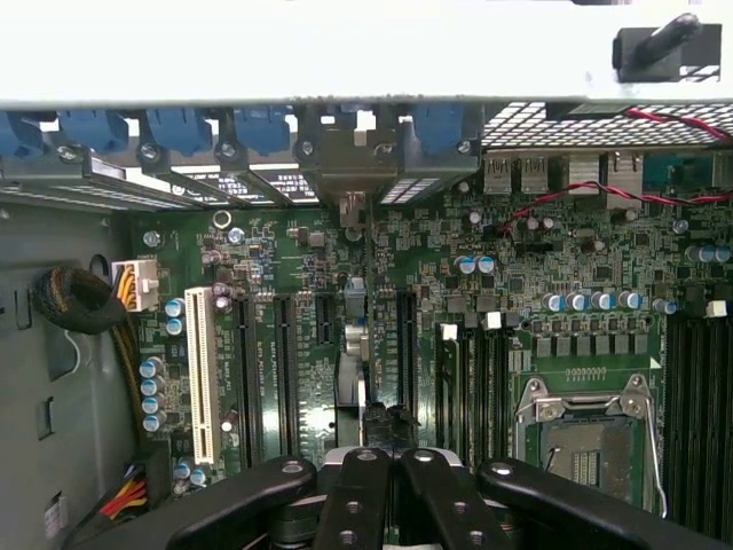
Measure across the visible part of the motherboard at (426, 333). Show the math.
Physical span ≈ 27.8 cm
Opposite edges: (140, 322), (678, 344)
Apparent span = √((678 − 140)² + (344 − 322)²) = 538 px
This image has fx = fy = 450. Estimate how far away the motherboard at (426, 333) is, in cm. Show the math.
Distance from the camera = focal length × physical span ÷ apparent span = 450 × 27.8 ÷ 538 = 23.3 cm
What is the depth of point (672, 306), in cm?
23.0
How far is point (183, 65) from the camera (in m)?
0.074
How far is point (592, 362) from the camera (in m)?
0.236
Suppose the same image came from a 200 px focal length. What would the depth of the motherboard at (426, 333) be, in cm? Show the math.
Distance from the camera = focal length × physical span ÷ apparent span = 200 × 27.8 ÷ 538 = 10.3 cm
